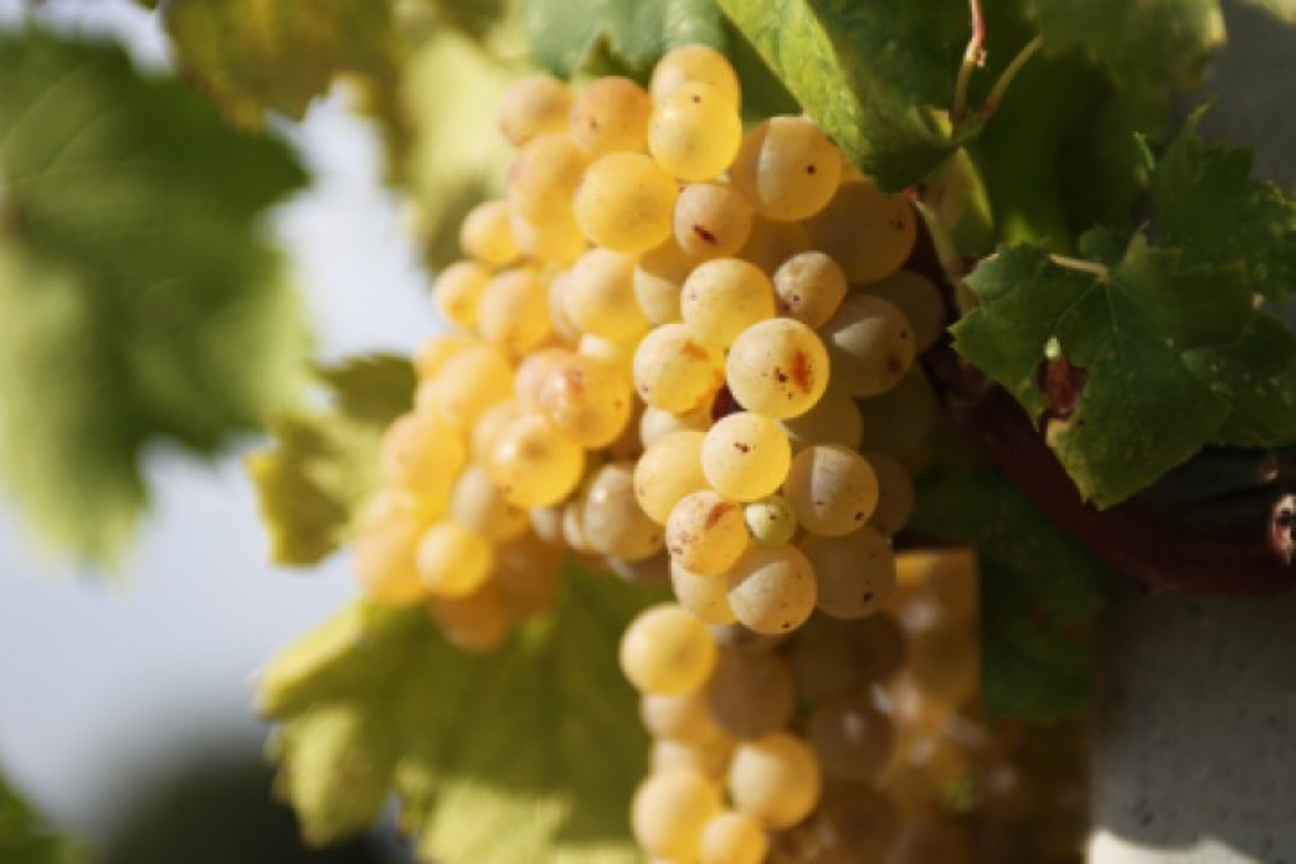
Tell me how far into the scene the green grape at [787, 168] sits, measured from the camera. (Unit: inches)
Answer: 14.1in.
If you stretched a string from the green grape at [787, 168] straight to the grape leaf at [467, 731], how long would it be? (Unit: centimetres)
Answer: 16.3cm.
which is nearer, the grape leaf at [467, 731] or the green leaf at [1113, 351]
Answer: The green leaf.
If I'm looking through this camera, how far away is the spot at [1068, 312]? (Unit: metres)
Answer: 0.343m.
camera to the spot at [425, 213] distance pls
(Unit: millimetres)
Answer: 528mm.
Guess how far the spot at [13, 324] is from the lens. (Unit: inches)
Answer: 25.5in.
